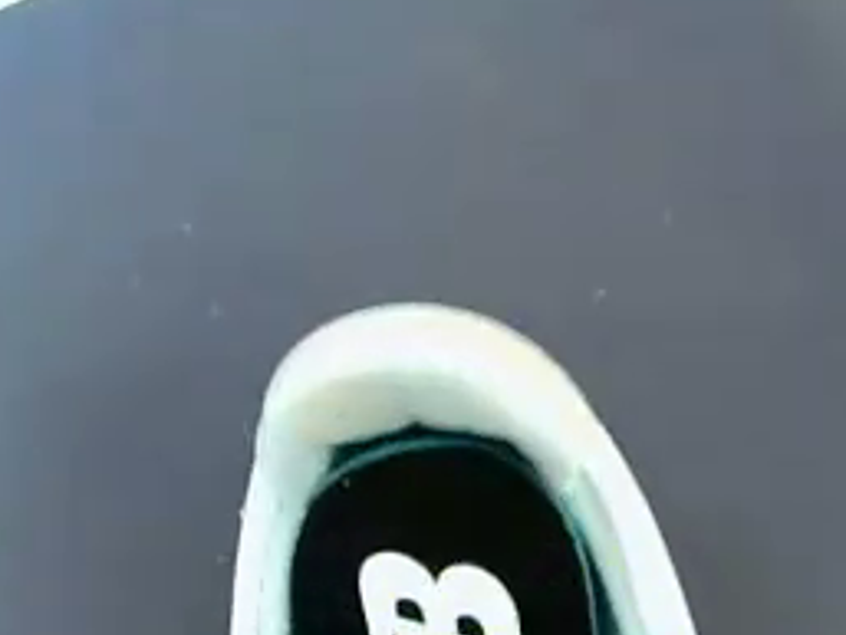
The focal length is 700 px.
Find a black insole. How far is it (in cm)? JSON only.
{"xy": [436, 557], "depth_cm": 12.0}
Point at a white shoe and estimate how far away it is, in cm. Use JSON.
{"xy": [386, 370], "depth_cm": 10.1}
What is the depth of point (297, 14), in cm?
29.4
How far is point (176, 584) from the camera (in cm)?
20.3
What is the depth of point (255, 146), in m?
0.263
